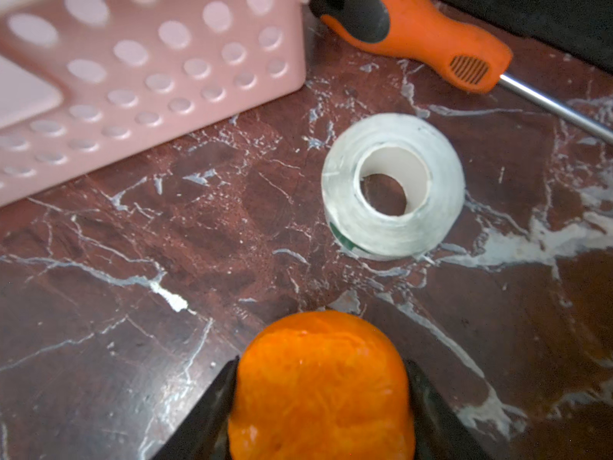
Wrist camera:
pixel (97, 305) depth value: 12.9 centimetres
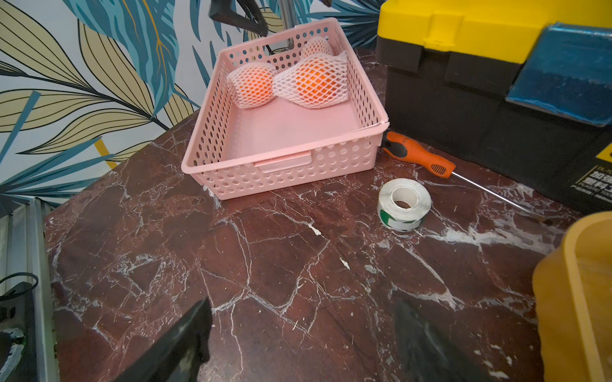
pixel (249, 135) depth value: 40.9 centimetres
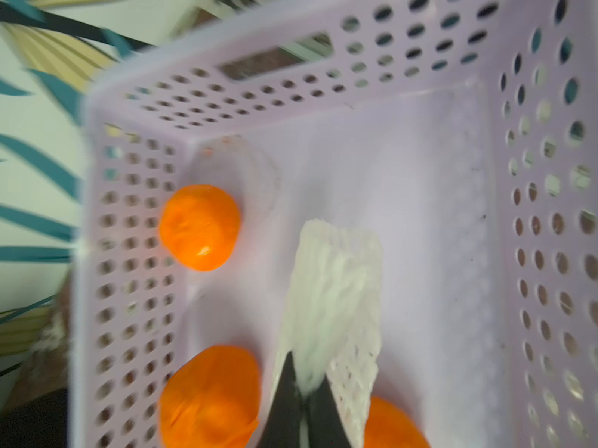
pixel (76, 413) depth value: 15.6 centimetres
